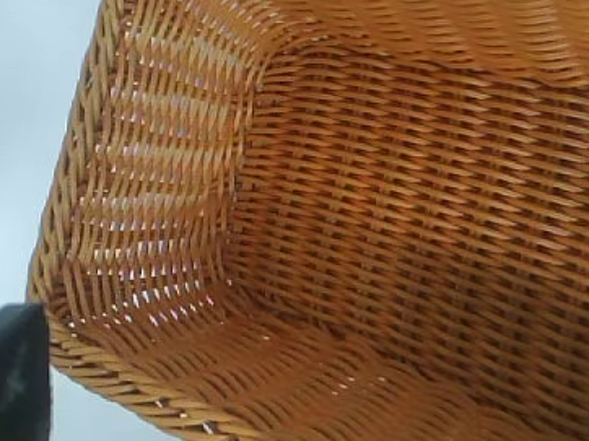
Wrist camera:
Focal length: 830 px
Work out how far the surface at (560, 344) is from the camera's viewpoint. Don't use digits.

twelve inches

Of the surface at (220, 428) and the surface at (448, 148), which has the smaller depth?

the surface at (220, 428)

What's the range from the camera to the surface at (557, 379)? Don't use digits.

twelve inches

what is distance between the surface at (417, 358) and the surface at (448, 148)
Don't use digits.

three inches

